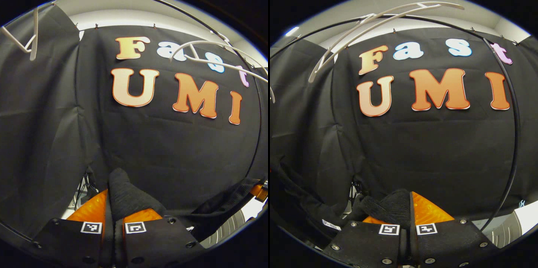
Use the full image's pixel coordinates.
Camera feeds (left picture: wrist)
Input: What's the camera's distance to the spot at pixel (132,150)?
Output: Close to 0.900 m.
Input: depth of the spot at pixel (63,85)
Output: Looks like 0.618 m.
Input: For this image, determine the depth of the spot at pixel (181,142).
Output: About 0.790 m.
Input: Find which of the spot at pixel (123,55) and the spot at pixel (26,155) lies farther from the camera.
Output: The spot at pixel (123,55) is more distant.
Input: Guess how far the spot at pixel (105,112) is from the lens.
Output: The depth is 0.857 m.
